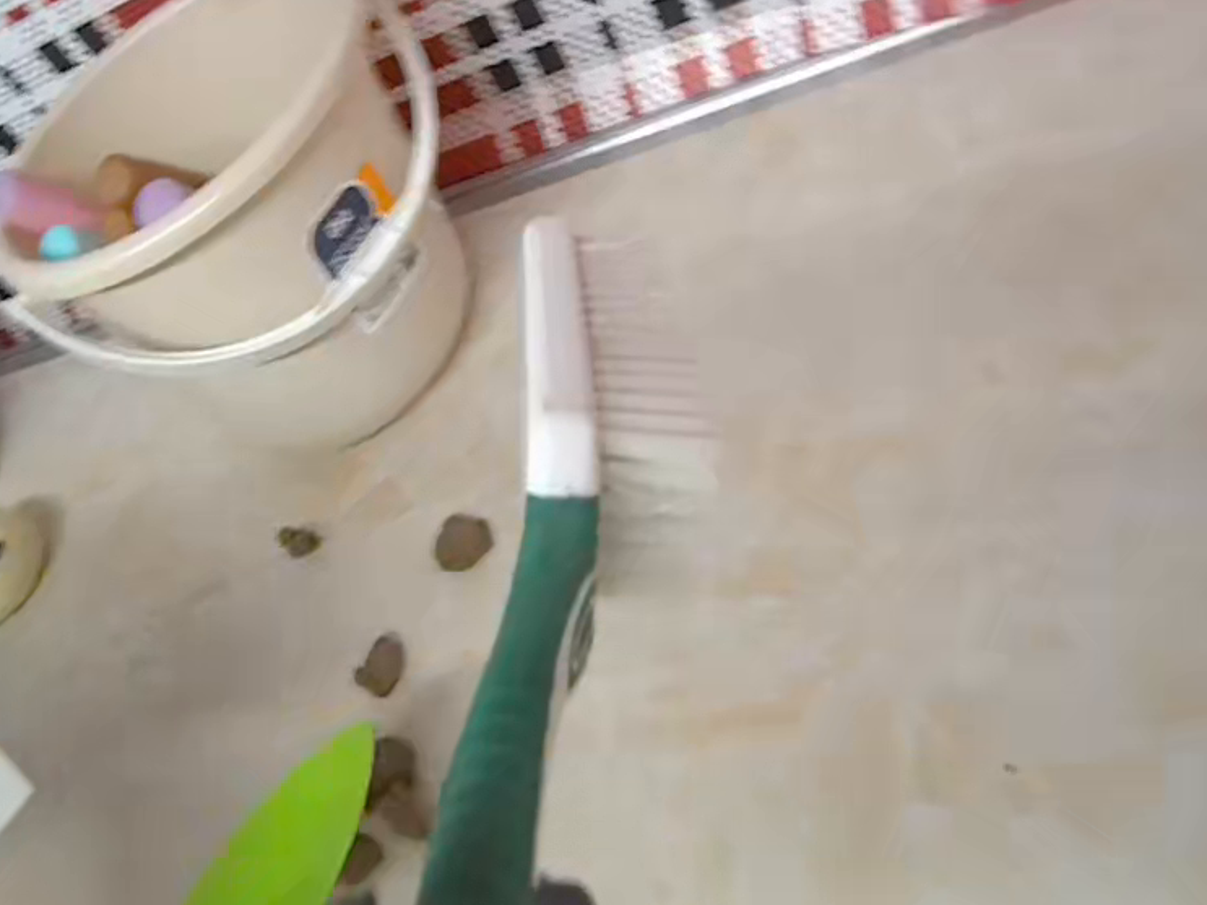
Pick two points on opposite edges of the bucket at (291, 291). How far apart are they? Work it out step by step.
Actual span ≈ 24.0 cm
Edge pixels: (67, 94), (466, 277)
Span in pixels = √((466 - 67)² + (277 - 94)²) = 439 px
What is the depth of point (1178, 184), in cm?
45.1
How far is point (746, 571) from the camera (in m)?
0.438
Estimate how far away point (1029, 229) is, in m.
0.474
